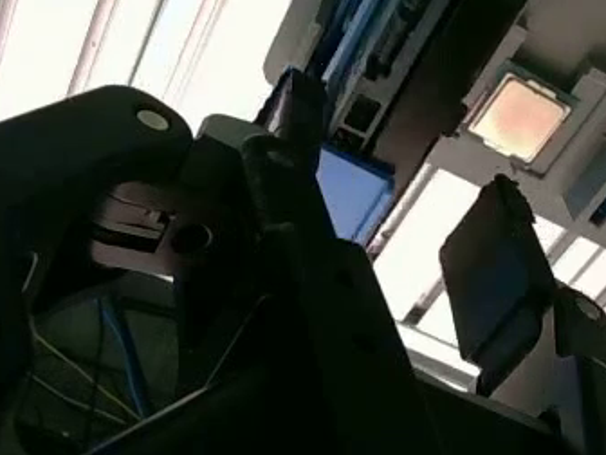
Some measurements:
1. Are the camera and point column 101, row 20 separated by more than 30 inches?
nope
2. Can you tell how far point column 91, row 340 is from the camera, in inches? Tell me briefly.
59.4 inches.
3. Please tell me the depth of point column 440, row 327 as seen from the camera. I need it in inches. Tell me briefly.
15.2 inches, roughly.
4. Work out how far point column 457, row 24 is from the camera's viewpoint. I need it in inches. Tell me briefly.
It's about 5.6 inches away.
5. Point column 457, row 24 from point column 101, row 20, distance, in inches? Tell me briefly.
Around 8.4 inches.
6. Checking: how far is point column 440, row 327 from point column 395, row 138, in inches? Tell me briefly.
Just about 9.7 inches.
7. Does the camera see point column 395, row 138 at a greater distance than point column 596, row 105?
nope
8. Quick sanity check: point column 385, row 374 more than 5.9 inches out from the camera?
nope
